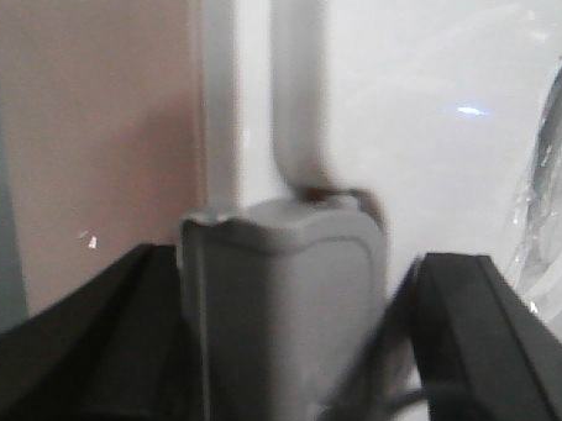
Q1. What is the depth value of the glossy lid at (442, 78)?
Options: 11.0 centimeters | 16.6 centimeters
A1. 11.0 centimeters

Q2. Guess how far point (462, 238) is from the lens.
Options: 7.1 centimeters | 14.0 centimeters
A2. 14.0 centimeters

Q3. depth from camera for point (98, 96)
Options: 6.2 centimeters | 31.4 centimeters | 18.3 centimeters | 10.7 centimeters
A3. 10.7 centimeters

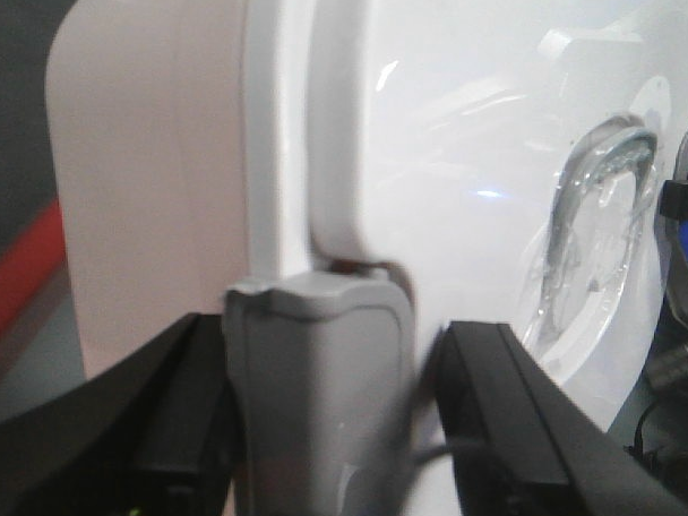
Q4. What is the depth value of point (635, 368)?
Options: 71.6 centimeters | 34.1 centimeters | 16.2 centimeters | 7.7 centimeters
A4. 34.1 centimeters

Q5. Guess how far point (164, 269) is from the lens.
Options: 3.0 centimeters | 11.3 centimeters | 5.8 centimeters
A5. 11.3 centimeters

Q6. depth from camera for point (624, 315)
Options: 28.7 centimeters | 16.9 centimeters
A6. 28.7 centimeters

